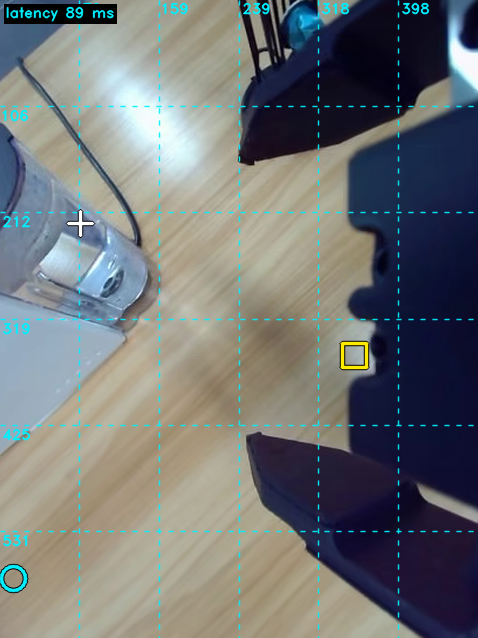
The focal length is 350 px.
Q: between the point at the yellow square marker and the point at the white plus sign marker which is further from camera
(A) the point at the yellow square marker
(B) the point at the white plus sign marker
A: (A) the point at the yellow square marker
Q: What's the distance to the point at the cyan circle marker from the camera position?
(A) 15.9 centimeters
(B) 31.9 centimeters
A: (B) 31.9 centimeters
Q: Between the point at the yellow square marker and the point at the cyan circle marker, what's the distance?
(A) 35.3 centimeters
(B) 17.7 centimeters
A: (A) 35.3 centimeters
